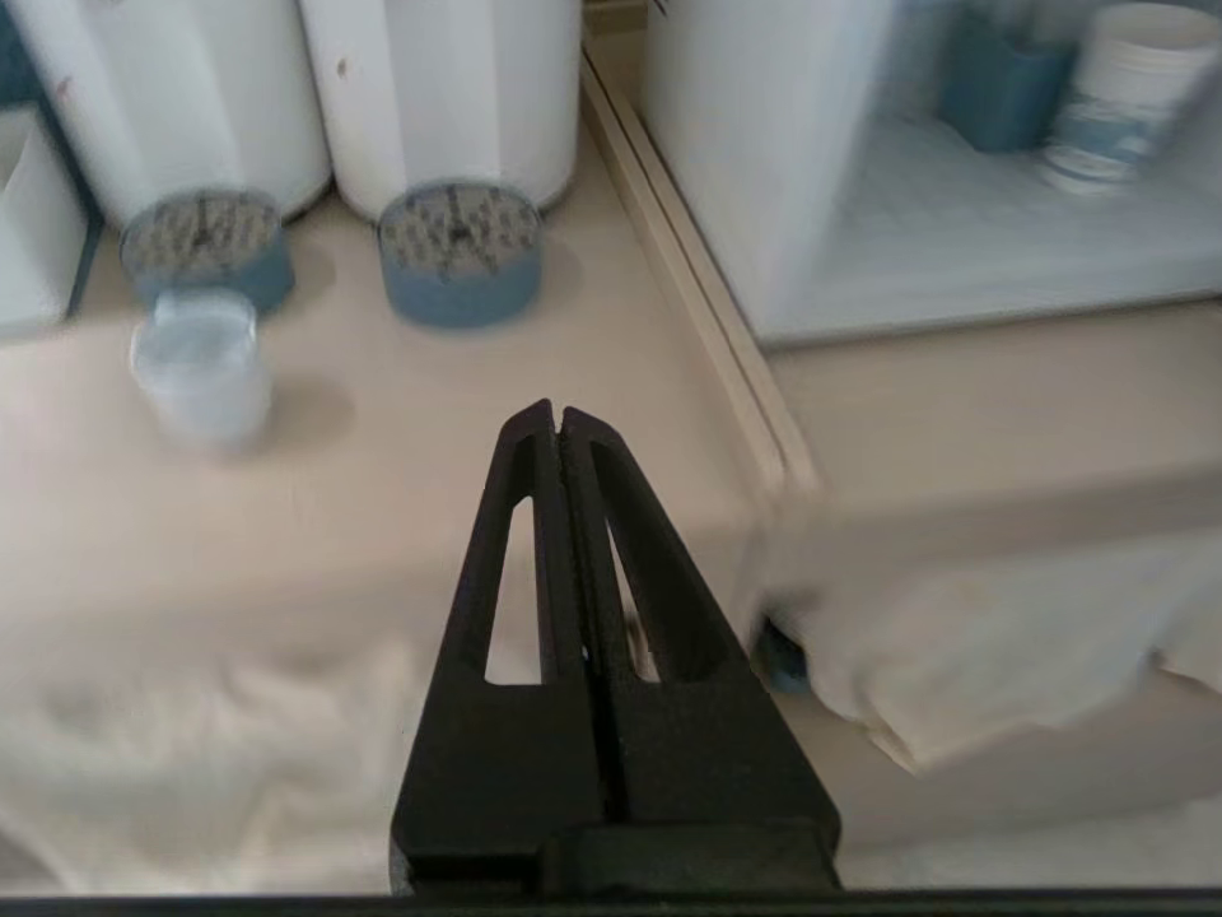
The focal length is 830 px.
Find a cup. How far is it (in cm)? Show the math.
Location: (194, 352)
Endpoints: (197, 293), (205, 448)
Apparent size = √((205 − 197)² + (448 − 293)²) = 155 px
Physical size ≈ 9.5 cm
Depth = focal length × physical size / apparent size = 830 × 9.5 / 155 = 50.9 cm
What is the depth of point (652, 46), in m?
0.659
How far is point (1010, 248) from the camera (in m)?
0.542
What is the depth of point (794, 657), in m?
0.903
